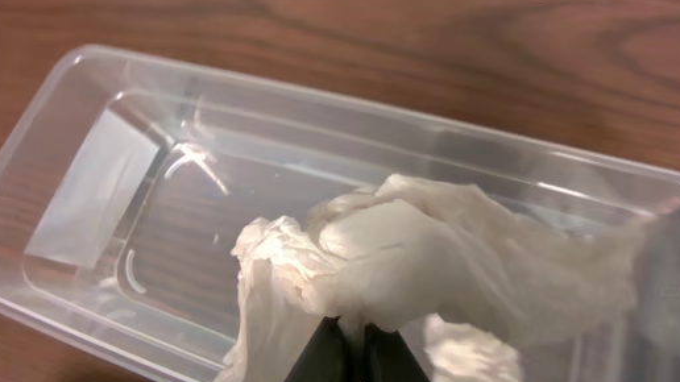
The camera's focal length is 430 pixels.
[request] What's the z-distance of point (44, 223) from the camera?
A: 110 millimetres
B: 160 millimetres
C: 339 millimetres
D: 233 millimetres
[reply] D: 233 millimetres
[request] Figure out whether point (418, 46) or point (372, 117) is nearer the camera.
A: point (418, 46)
B: point (372, 117)
[reply] B: point (372, 117)
[request] Looking at this photo, what's the depth of point (543, 129)?
A: 276 millimetres
B: 477 millimetres
[reply] A: 276 millimetres
[request] Which of these is closer to the viewer: point (140, 233) or point (83, 42)?
A: point (140, 233)
B: point (83, 42)
[reply] A: point (140, 233)
[request] depth of point (589, 27)
A: 1078 millimetres
B: 153 millimetres
C: 293 millimetres
D: 562 millimetres
[reply] C: 293 millimetres
[request] Point (83, 42) to point (418, 46), how far?
A: 282 millimetres
B: 135 millimetres
[reply] A: 282 millimetres
